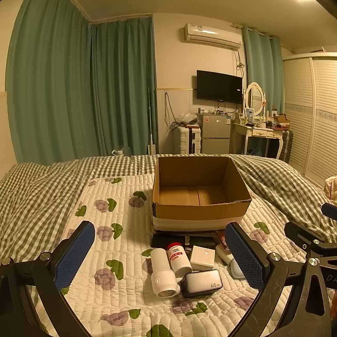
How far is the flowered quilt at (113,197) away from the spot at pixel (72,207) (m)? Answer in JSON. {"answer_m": 0.13}
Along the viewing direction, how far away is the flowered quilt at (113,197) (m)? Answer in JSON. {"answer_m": 0.46}
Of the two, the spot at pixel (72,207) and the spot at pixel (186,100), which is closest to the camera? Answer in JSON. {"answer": "spot at pixel (72,207)"}
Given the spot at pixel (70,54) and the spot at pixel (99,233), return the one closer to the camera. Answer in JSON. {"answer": "spot at pixel (99,233)"}
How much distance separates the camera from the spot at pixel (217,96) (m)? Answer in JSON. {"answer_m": 2.09}
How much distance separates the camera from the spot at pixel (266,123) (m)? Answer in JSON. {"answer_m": 2.04}
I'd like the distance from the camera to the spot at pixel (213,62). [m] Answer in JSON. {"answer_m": 1.94}
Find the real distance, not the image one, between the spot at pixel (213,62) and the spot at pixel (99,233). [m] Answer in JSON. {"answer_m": 2.52}
